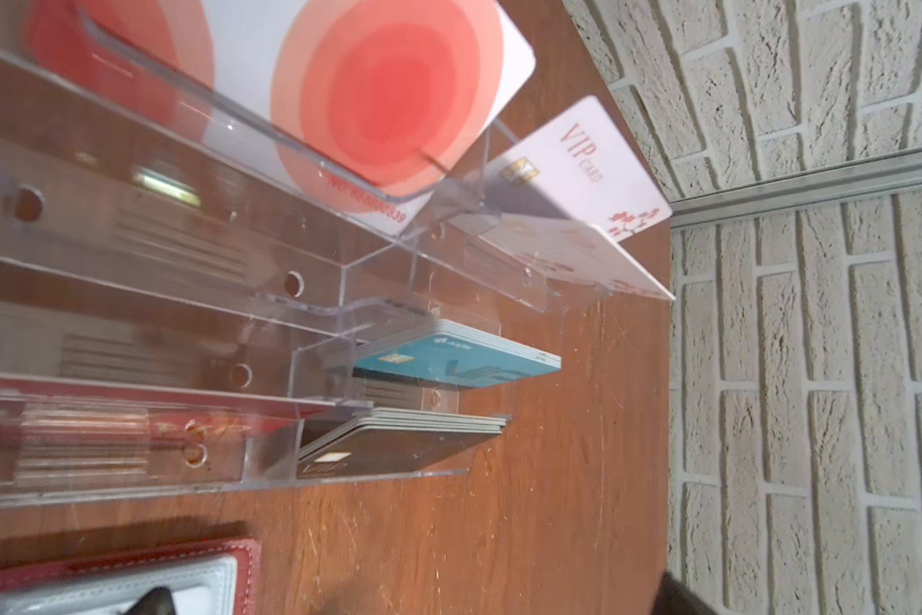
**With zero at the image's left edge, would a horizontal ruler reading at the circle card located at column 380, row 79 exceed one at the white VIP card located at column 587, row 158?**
No

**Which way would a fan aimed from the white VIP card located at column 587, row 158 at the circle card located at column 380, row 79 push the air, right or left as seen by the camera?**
Left

